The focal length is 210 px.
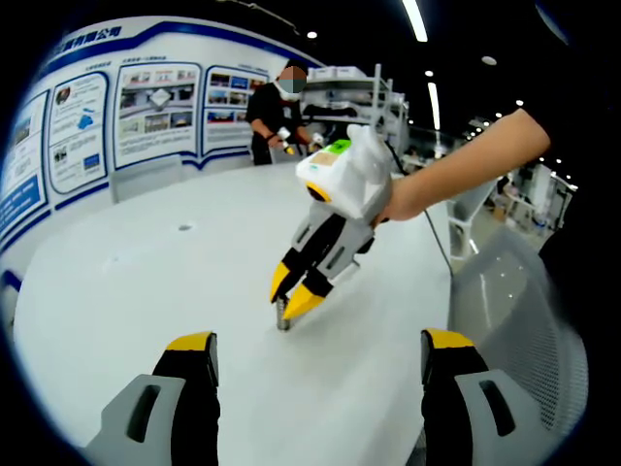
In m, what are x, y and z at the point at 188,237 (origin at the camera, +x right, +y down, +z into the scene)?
(-0.299, -0.001, 0.420)

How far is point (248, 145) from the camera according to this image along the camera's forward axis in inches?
93.78

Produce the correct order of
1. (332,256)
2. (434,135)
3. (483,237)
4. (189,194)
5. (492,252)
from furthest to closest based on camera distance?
1. (434,135)
2. (483,237)
3. (189,194)
4. (492,252)
5. (332,256)

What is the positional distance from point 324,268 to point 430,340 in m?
0.131

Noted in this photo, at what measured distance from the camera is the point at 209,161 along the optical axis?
6.611 feet

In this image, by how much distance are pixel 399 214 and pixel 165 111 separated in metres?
2.257

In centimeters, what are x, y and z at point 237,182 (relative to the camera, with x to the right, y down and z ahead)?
(-36.5, -26.0, 88.6)

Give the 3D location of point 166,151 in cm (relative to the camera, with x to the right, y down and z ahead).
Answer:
(-149.6, -86.1, 153.0)

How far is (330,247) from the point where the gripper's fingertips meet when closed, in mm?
108

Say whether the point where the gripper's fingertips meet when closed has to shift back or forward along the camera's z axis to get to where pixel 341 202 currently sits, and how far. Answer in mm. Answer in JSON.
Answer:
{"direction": "forward", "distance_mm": 54}

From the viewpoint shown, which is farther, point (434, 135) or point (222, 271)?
point (434, 135)

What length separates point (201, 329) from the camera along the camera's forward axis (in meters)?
0.222

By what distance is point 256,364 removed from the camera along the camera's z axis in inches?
7.69

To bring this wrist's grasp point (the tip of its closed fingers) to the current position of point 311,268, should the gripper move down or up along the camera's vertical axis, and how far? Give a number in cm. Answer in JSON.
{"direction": "up", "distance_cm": 2.7}

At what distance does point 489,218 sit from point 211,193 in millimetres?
4473

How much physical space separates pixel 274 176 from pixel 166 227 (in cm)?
68.2

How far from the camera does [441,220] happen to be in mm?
673

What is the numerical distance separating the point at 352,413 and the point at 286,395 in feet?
0.234

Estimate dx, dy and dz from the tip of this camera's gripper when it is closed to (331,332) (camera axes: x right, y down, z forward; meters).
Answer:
(0.017, 0.065, 0.132)

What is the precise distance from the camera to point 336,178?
15.4cm

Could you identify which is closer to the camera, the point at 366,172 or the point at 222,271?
the point at 366,172

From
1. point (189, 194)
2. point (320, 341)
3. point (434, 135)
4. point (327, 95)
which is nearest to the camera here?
point (320, 341)

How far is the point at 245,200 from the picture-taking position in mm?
662

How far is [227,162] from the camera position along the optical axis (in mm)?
2230

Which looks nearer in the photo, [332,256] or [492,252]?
[332,256]

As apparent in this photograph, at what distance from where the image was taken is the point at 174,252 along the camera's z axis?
36.0 centimetres

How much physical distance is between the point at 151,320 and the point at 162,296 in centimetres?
5.3
